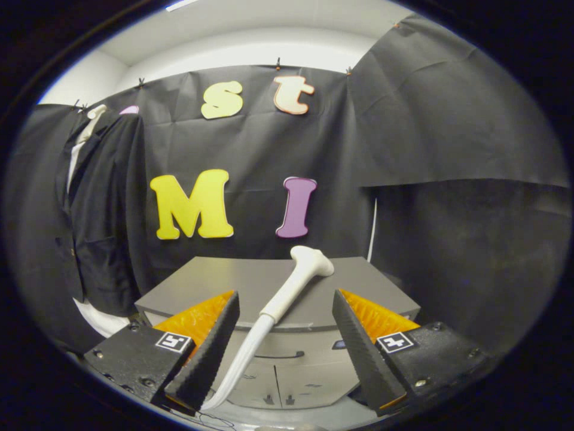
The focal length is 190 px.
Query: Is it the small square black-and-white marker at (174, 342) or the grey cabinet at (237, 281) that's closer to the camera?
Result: The small square black-and-white marker.
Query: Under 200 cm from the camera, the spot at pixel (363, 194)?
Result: Yes
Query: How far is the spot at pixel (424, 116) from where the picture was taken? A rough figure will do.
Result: I'd estimate 33 cm.
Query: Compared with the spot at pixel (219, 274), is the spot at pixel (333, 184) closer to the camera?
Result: No
